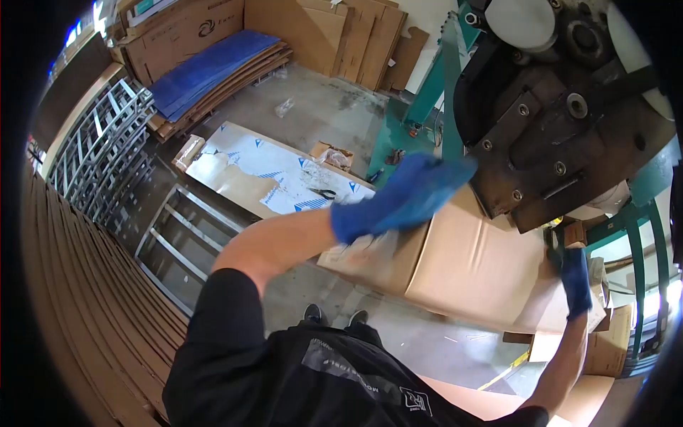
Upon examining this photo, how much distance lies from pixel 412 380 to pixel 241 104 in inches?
85.70

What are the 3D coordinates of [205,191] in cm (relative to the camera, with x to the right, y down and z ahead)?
(-103.9, -16.1, 127.3)

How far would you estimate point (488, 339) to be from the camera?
1.341m

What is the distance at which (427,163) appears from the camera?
0.683 ft

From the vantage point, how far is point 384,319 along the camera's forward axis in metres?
1.252

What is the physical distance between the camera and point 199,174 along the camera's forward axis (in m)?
1.163

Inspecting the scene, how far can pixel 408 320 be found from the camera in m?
1.280

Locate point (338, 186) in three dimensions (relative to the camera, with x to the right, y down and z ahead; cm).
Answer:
(-9.3, -16.5, 128.8)

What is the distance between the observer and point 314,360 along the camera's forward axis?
20.8 centimetres

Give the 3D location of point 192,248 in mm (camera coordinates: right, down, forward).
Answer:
(-988, 207, 1066)

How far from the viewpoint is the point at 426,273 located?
19.9cm

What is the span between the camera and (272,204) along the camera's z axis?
118.7 centimetres

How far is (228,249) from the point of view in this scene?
0.811ft
